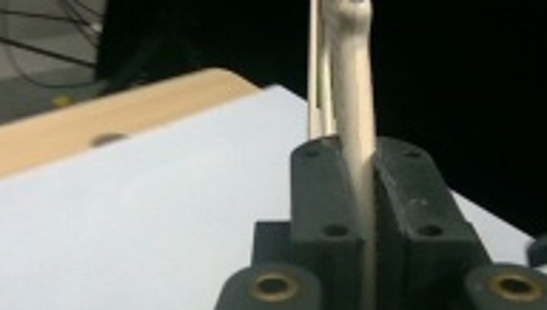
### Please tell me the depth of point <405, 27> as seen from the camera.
Along the camera's viewing axis, point <405, 27> is 116.0 cm out.

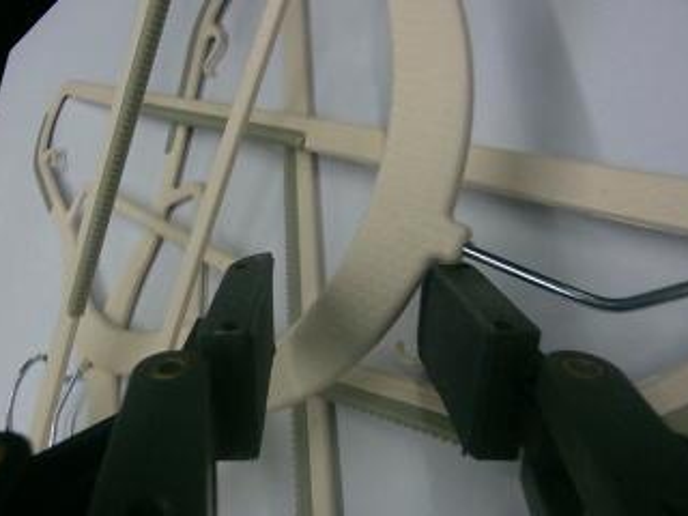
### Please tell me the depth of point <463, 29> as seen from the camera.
Along the camera's viewing axis, point <463, 29> is 9.9 cm out.

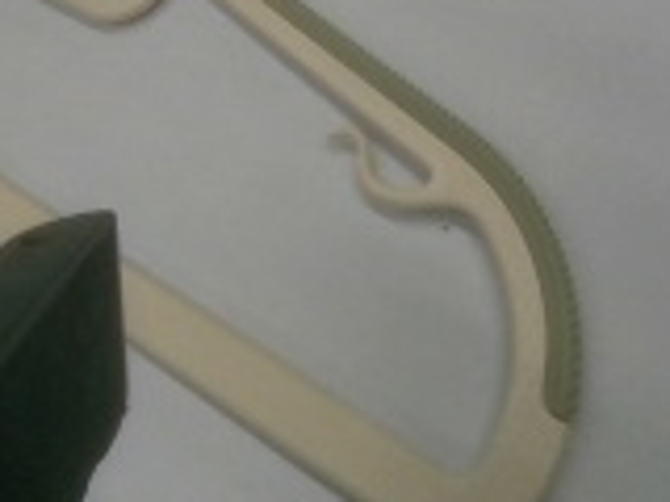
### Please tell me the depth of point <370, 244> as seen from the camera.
Along the camera's viewing axis, point <370, 244> is 18.5 cm out.

